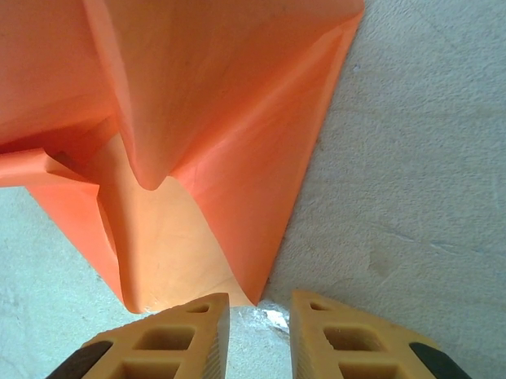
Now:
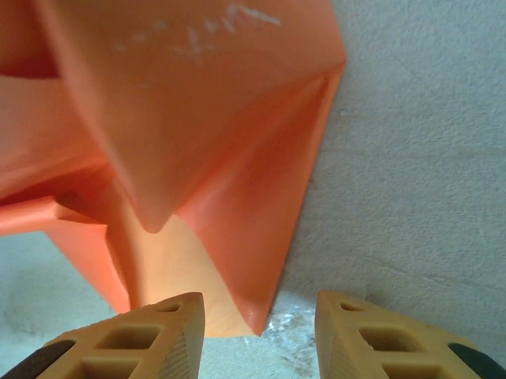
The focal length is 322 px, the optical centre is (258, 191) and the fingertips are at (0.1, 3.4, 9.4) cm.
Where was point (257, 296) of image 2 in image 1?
[255, 265]
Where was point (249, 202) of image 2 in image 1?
[251, 163]
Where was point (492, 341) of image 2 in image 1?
[499, 311]
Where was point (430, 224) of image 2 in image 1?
[441, 188]
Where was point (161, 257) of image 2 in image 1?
[155, 223]
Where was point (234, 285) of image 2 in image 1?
[231, 254]
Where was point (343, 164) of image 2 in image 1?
[353, 123]
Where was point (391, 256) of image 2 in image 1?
[398, 221]
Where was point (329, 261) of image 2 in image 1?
[332, 227]
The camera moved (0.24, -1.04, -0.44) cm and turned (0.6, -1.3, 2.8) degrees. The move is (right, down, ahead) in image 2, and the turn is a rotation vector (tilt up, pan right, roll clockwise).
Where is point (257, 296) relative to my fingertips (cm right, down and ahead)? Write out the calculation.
Same point in image 1: (255, 265)
Lens distortion: small
Without the rotation = (255, 265) rotated by (-0.6, 1.3, -2.8) degrees = (266, 268)
Parallax in y = 268 - 296 = -28 px
Pixels from centre = 268 - 191 = 77 px
Depth = (focal length * move down - pixels from centre * move ahead) / parallax = (322 * (-1.04) - 77 * (-0.44)) / (-28) = (-334.88 - (-33.88)) / (-28) = -301 / (-28) = 10.8 cm
Right of the camera = (x - centre x) * depth / focal length = (257 - 258) * 10.8 / 322 = 0.0 cm
Down from the camera = (y - centre y) * depth / focal length = (296 - 191) * 10.8 / 322 = 3.5 cm
From the fingertips = (right, down, depth) - fingertips = (0.0, 3.5, 10.8) - (0.1, 3.4, 9.4) = (-0.1, 0.1, 1.4) cm
If I closed now, would that point be between the fingertips? maybe
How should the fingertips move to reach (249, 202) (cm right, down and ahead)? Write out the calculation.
Same point in image 1: (251, 163)
Lens distortion: small
Without the rotation = (251, 163) rotated by (-0.6, 1.3, -2.8) degrees = (257, 167)
Parallax in y = 167 - 202 = -35 px
Pixels from centre = 167 - 191 = -24 px
Depth = (focal length * move down - pixels from centre * move ahead) / parallax = (322 * (-1.04) - (-24) * (-0.44)) / (-35) = (-334.88 - 10.56) / (-35) = -345.44 / (-35) = 9.9 cm
Right of the camera = (x - centre x) * depth / focal length = (249 - 258) * 9.9 / 322 = -0.3 cm
Down from the camera = (y - centre y) * depth / focal length = (202 - 191) * 9.9 / 322 = 0.3 cm
From the fingertips = (right, down, depth) - fingertips = (-0.3, 0.3, 9.9) - (0.1, 3.4, 9.4) = (-0.4, -3.1, 0.5) cm
If I closed now, would that point be between the fingertips? no
